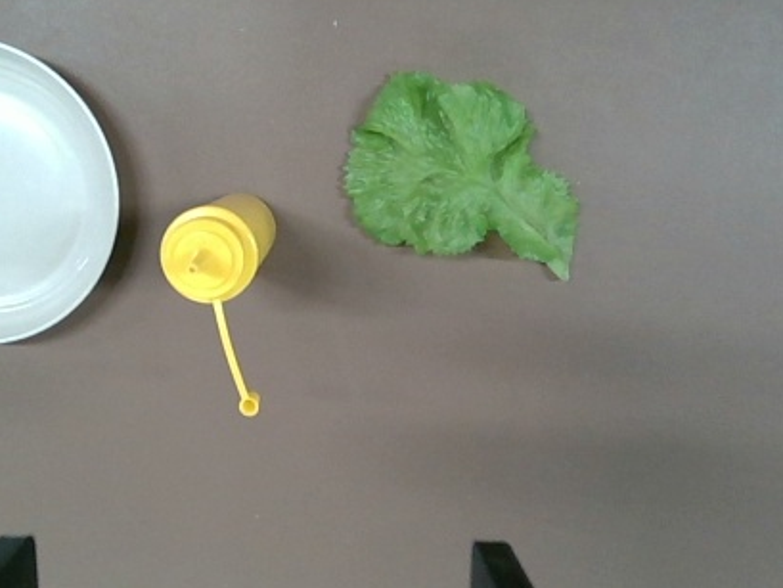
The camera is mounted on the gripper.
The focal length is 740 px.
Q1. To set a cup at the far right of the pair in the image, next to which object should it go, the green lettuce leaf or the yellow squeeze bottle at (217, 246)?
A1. The green lettuce leaf

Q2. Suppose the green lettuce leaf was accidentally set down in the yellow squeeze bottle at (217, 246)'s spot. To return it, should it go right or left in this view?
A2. Right

